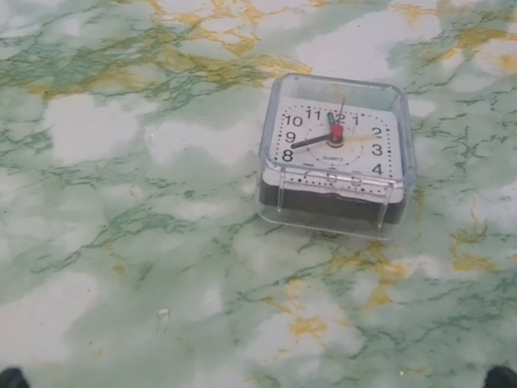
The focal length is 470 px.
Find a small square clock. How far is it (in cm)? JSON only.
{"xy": [336, 153], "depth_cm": 18.6}
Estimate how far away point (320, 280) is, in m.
0.179
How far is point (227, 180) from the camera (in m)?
0.207
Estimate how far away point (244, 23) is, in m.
0.276
